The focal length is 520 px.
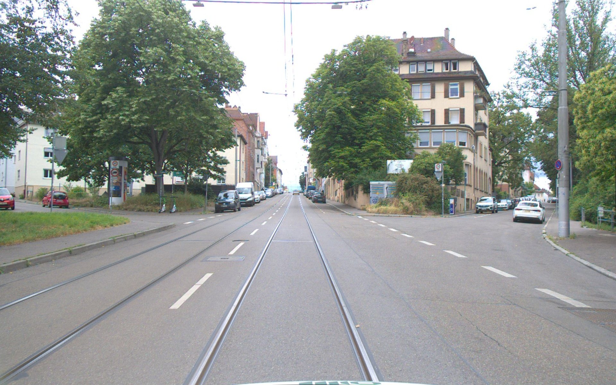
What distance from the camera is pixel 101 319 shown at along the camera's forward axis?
21.1 ft

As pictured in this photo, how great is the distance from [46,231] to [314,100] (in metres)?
41.8

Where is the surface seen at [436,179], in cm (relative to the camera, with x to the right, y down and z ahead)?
(1132, -87, 4742)

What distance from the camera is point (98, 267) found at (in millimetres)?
10635

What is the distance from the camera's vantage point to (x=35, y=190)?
73.3 metres

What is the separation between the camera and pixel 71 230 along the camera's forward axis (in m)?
16.9

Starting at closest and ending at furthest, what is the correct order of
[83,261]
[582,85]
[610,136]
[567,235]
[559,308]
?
[559,308], [83,261], [610,136], [567,235], [582,85]

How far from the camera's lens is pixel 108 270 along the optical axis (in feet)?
33.6

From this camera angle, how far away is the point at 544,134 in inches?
1785

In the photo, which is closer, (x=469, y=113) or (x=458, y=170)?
(x=458, y=170)

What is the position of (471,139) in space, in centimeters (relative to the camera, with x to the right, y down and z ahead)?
(1993, -598, 6523)

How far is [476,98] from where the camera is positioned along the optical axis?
218ft

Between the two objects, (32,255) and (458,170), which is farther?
(458,170)

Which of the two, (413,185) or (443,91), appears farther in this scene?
(443,91)

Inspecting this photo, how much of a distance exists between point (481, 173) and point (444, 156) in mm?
24792

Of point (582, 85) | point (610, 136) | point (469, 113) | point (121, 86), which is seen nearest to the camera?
point (610, 136)

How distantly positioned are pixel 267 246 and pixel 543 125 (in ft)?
128

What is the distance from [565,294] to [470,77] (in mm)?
60810

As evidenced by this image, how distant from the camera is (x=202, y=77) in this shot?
39127 mm

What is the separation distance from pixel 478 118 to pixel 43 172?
201 feet

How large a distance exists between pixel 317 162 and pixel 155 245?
4185 centimetres

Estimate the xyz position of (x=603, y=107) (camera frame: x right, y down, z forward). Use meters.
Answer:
(11.27, -3.02, 20.14)

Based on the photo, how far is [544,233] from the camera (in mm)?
24585
